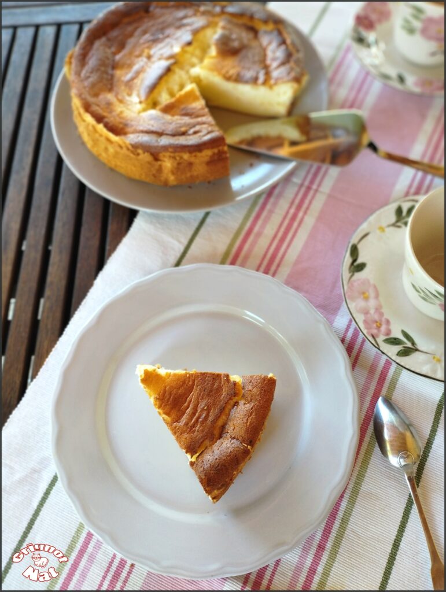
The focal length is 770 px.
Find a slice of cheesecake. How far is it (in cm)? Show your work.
Position in the image: (211, 418)
Edge pixels: (144, 365), (247, 459)
Span in the image = √((247 - 144)² + (459 - 365)²) = 139 px
Actual span ≈ 9.3 cm
Distance = focal length × actual span / span in the image = 770 × 9.3 / 139 = 51.5 cm
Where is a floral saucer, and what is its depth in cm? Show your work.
Position in the image: (390, 295)
Edge pixels: (368, 218), (416, 373)
Span in the image = √((416 - 368)² + (373 - 218)²) = 162 px
Actual span ≈ 11.7 cm
Distance = focal length × actual span / span in the image = 770 × 11.7 / 162 = 55.6 cm
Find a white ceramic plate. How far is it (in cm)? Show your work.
Position in the image: (149, 457)
Edge pixels: (137, 561), (272, 278)
Span in the image = √((272 - 137)² + (561 - 278)²) = 314 px
Actual span ≈ 21.3 cm
Distance = focal length × actual span / span in the image = 770 × 21.3 / 314 = 52.2 cm
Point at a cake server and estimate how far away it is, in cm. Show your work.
Position in the image: (317, 139)
Edge pixels: (228, 130), (443, 167)
Span in the image = √((443 - 228)² + (167 - 130)²) = 218 px
Actual span ≈ 18.1 cm
Distance = focal length × actual span / span in the image = 770 × 18.1 / 218 = 63.9 cm
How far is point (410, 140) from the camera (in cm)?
65.1
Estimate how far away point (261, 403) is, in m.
0.511
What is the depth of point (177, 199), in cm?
61.3
